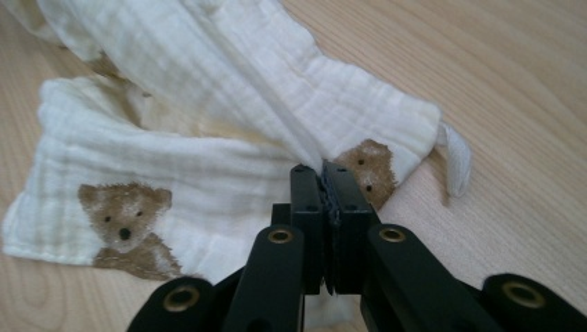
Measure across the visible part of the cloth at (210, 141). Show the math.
Real span ≈ 18.2 cm
Endpoints: (40, 141), (464, 141)
Span in pixels = 464 - 40 = 424 px
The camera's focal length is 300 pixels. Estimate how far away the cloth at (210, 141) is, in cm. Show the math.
Distance from the camera = focal length × real span / span in pixels = 300 × 18.2 / 424 = 12.9 cm
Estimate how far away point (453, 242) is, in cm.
12.0
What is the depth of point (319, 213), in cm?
7.5
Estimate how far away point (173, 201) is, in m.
0.119
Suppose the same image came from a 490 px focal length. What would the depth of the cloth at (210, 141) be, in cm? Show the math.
Distance from the camera = focal length × real span / span in pixels = 490 × 18.2 / 424 = 21.0 cm
